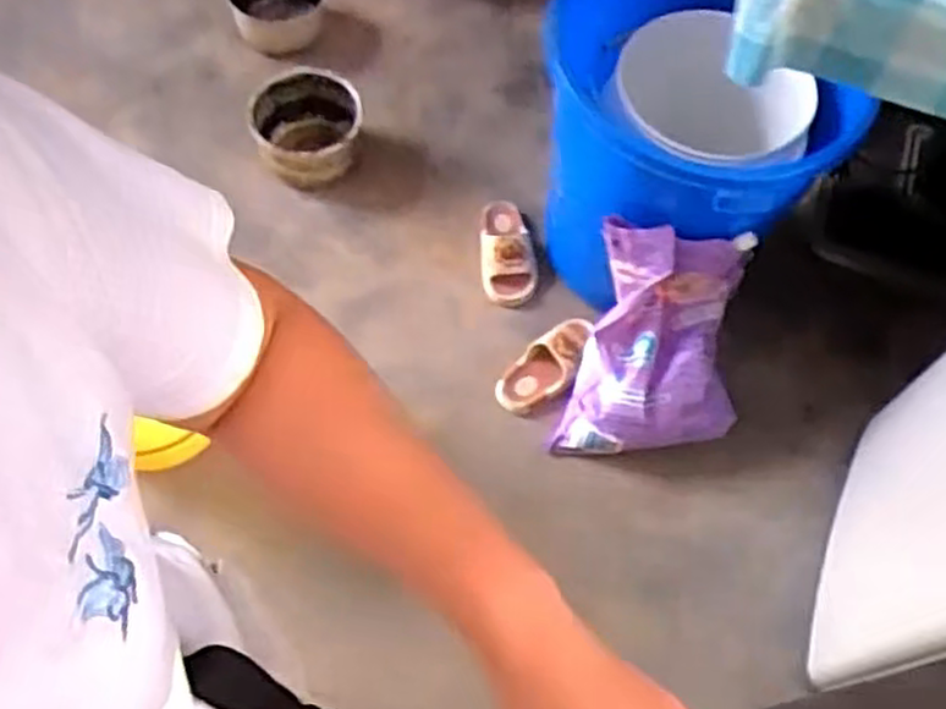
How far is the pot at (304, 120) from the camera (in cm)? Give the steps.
Edge pixels: (304, 66), (304, 190)
Physical span parallel to the image plane ≈ 23.9 cm
Apparent span = 190 - 66 = 124 px
Focal length ≈ 920 px
Distance = focal length × physical span / apparent span = 920 × 23.9 / 124 = 177.3 cm
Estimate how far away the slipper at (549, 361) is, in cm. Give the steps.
Edge pixels: (589, 321), (508, 411)
Physical span parallel to the image plane ≈ 21.4 cm
Apparent span = √((589 - 508)² + (411 - 321)²) = 121 px
Distance = focal length × physical span / apparent span = 920 × 21.4 / 121 = 162.7 cm
